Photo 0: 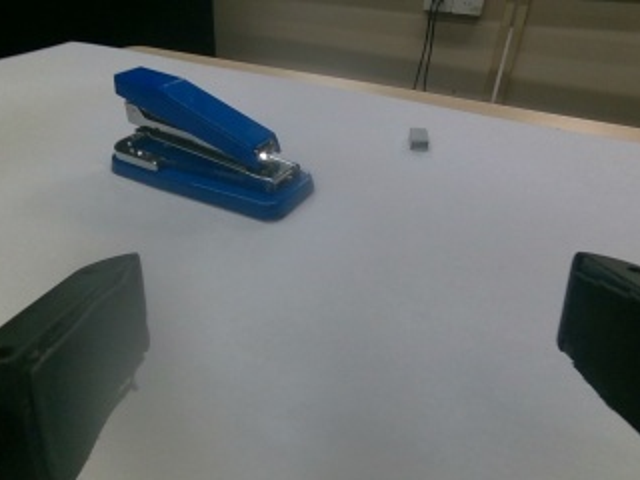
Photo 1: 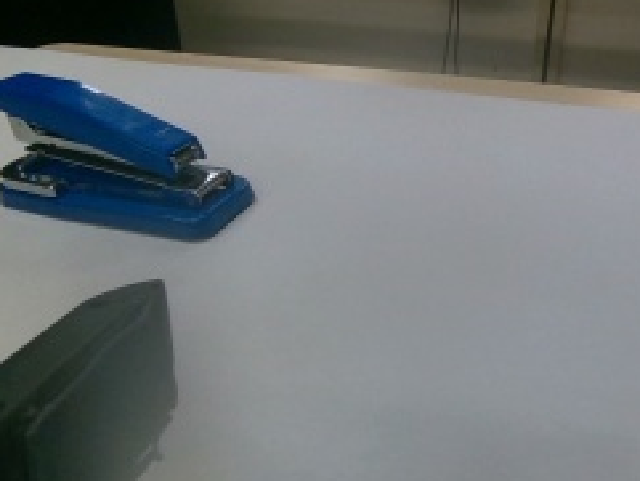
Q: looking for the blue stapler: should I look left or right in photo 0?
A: Left
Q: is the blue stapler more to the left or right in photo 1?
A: Left
